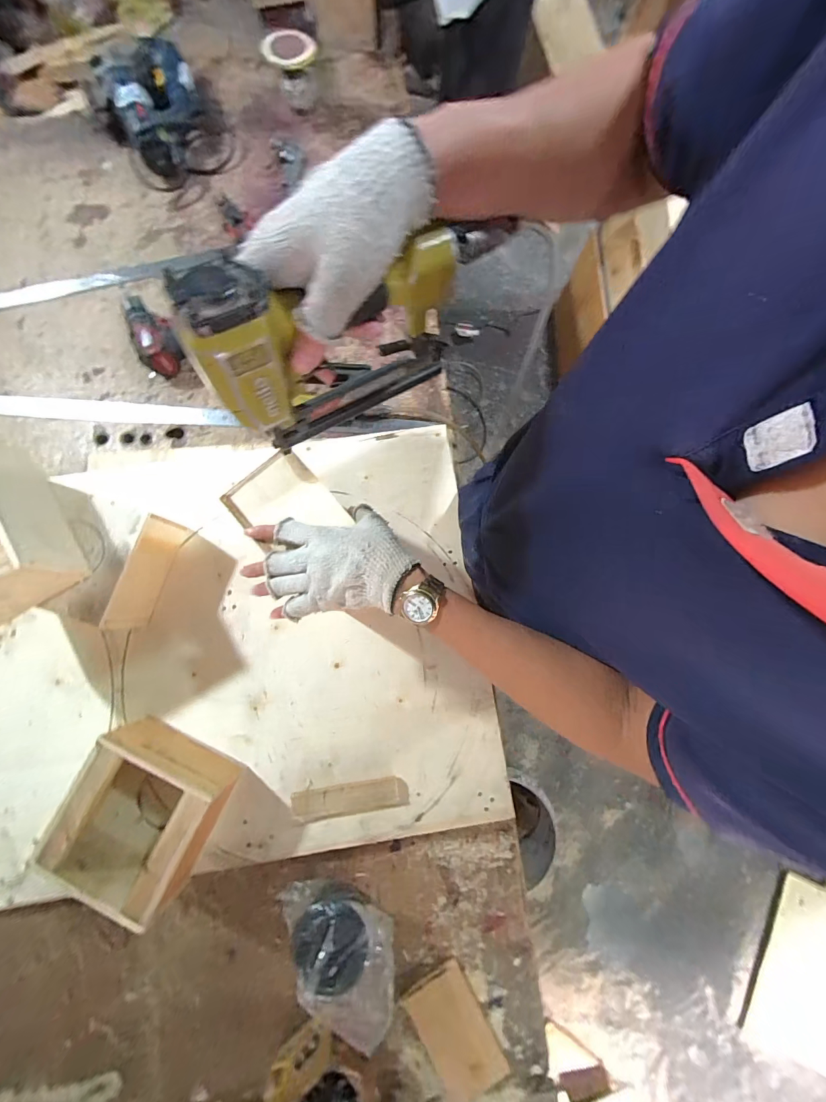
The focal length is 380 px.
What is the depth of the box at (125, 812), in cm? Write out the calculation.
Edges: (185, 734), (84, 905)
Real size ≈ 26.0 cm
Apparent size = sqrt((185 - 84)^2 + (905 - 734)^2) = 199 px
Depth = focal length * real size / apparent size = 380 * 26.0 / 199 = 49.6 cm
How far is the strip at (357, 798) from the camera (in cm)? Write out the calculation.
Edges: (291, 808), (408, 789)
Real size ≈ 17.2 cm
Apparent size = sqrt((408 - 291)^2 + (808 - 789)^2) = 119 px
Depth = focal length * real size / apparent size = 380 * 17.2 / 119 = 54.9 cm
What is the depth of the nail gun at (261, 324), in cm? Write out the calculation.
Edges: (192, 363), (477, 329)
Real size ≈ 22.8 cm
Apparent size = sqrt((477 - 192)^2 + (363 - 329)^2) = 287 px
Depth = focal length * real size / apparent size = 380 * 22.8 / 287 = 30.2 cm
